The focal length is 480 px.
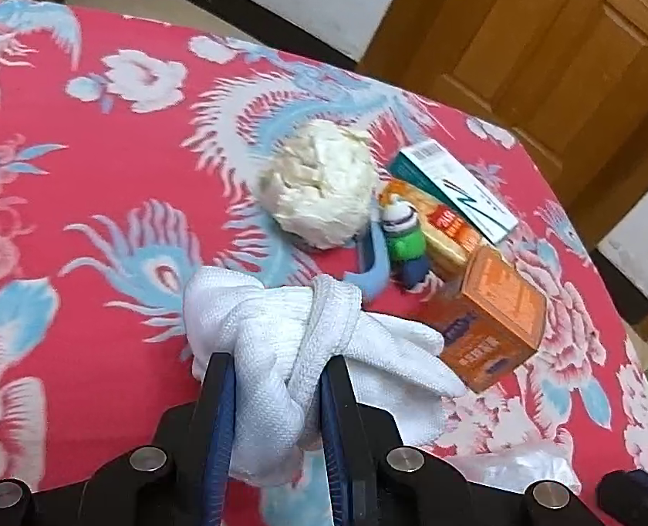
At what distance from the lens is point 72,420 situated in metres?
0.144

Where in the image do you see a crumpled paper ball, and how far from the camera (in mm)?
[318,191], 221 mm

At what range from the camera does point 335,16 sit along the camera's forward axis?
1413 millimetres

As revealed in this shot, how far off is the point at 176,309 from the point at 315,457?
82 millimetres

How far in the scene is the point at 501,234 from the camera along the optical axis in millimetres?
298

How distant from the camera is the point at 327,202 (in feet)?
0.720

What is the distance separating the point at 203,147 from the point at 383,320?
0.168 metres

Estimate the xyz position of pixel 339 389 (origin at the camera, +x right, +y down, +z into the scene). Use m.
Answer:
(0.004, 0.028, 0.103)

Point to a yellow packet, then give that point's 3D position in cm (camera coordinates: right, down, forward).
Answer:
(446, 234), at (7.0, -1.6, 26.7)

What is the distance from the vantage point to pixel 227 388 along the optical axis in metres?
0.104

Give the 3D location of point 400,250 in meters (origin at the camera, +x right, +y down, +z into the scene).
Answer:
(0.040, -0.006, 0.243)

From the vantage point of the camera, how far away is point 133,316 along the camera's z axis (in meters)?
0.180

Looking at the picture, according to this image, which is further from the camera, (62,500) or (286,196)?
(286,196)

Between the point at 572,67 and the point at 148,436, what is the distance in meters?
1.615

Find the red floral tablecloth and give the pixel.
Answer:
(108,334)

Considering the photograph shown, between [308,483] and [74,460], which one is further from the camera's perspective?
[308,483]

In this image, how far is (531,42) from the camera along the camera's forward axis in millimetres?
1339

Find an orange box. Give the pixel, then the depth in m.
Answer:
(491, 325), 0.204 m

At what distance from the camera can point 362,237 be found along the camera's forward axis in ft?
0.830

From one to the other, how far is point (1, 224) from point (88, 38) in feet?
0.598

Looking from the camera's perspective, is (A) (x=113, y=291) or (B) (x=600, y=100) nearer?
(A) (x=113, y=291)

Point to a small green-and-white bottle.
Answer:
(403, 246)

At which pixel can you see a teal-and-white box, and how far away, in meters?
(455, 188), 0.308 meters
